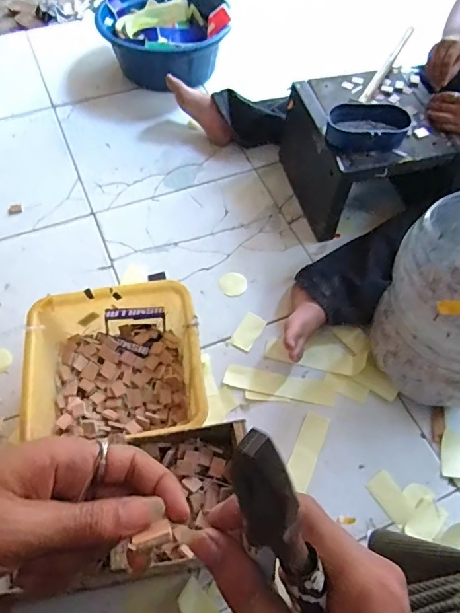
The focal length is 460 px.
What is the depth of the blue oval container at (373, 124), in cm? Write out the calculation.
Edge pixels: (326, 126), (410, 126)
Actual size ≈ 15.8 cm
Size in the image = 410 - 326 = 84 px
Depth = focal length · actual size / size in the image = 460 · 15.8 / 84 = 86.5 cm
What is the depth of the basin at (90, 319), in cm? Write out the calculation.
Edge pixels: (22, 360), (201, 360)
Actual size ≈ 30.7 cm
Size in the image = 201 - 22 = 179 px
Depth = focal length · actual size / size in the image = 460 · 30.7 / 179 = 78.9 cm
